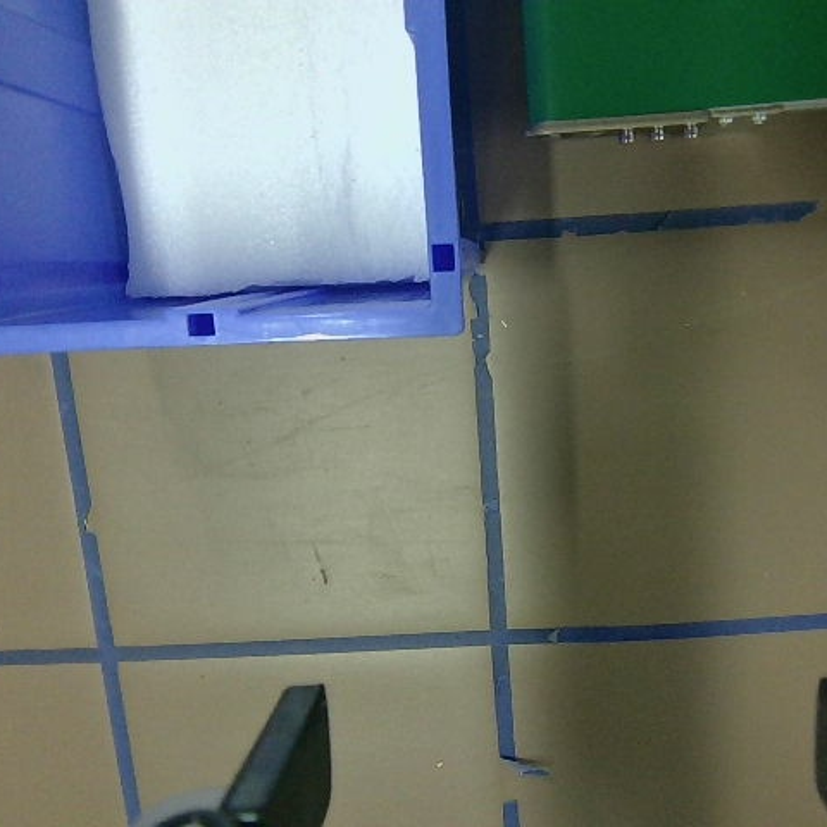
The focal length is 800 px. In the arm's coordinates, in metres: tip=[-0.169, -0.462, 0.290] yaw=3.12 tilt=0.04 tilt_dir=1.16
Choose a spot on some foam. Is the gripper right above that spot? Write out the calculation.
Foam: pixel (264, 116)
Spot straight below the gripper: (537, 436)
Error right in the image ≈ -0.133 m
Error up in the image ≈ 0.172 m
Image right, in the arm's axes = (cos(yaw), sin(yaw)) = (cos(3.12), sin(3.12)) = (-1.000, 0.022)
Image up, in the arm's axes = (-sin(yaw), cos(yaw)) = (-0.022, -1.000)
Move = error right × image right + error up × image up = -0.133 × (-1.000, 0.022) + 0.172 × (-0.022, -1.000) = (0.129, -0.175) m
Target = tip + move = (-0.169, -0.462) + (0.129, -0.175) = (-0.040, -0.637) m
Length of the move = √(0.129² + (-0.175)²) = 0.217 m
Lined up (within 0.02 m)? 0.217 ≥ 0.02, so no
